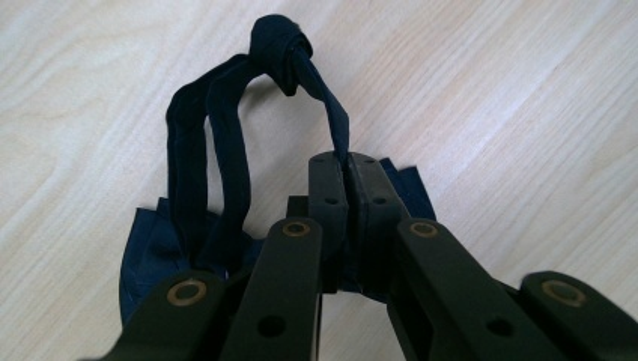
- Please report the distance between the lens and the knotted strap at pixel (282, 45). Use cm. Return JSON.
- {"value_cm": 9.9}
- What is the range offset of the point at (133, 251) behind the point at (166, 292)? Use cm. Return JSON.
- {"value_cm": 4.9}
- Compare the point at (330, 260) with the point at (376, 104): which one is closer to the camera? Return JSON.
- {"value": "point at (330, 260)"}
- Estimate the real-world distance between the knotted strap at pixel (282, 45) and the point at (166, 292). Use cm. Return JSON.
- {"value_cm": 7.5}
